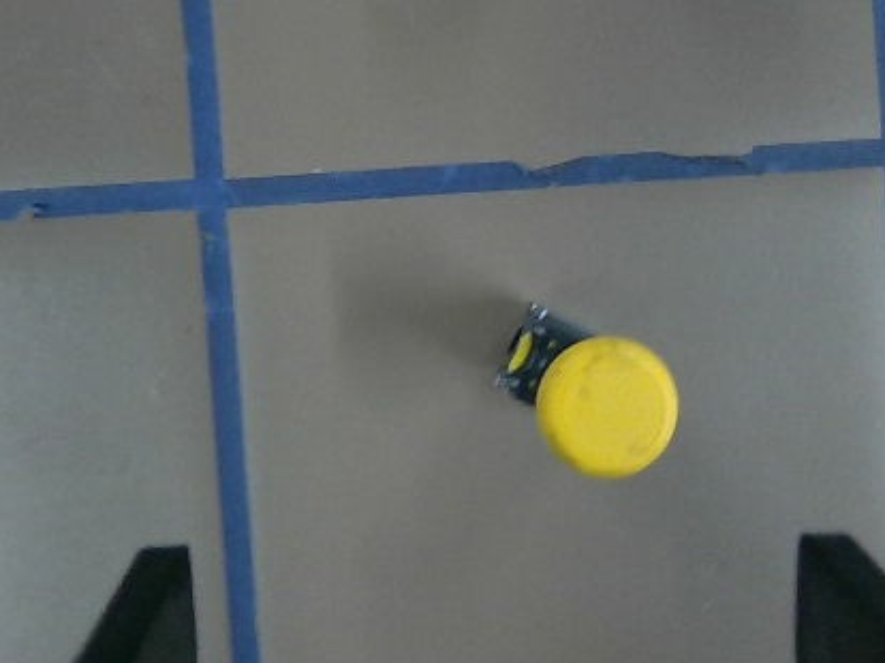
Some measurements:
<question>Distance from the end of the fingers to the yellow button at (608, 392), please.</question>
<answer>11.4 cm.</answer>
